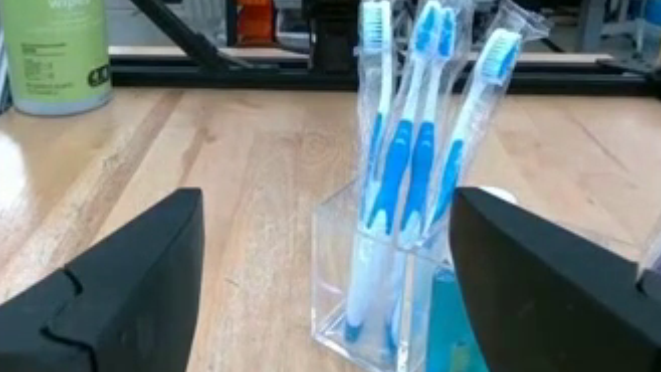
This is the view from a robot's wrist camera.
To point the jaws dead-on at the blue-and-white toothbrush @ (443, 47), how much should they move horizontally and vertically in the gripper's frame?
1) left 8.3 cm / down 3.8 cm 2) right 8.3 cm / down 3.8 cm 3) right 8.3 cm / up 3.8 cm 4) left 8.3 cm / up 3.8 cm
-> 2) right 8.3 cm / down 3.8 cm
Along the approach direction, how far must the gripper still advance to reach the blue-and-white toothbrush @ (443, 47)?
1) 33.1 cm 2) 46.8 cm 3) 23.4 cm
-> 3) 23.4 cm
